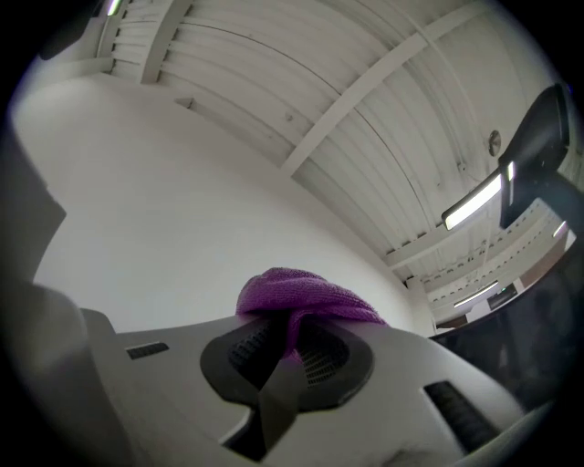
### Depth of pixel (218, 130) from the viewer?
Around 777 millimetres.

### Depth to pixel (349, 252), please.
I'd say 1065 millimetres.

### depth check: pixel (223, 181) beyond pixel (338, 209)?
no

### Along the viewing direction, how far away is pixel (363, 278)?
The depth is 1001 millimetres.

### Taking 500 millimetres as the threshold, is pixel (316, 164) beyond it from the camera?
yes

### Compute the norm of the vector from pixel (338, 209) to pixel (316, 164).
Roughly 513 millimetres.

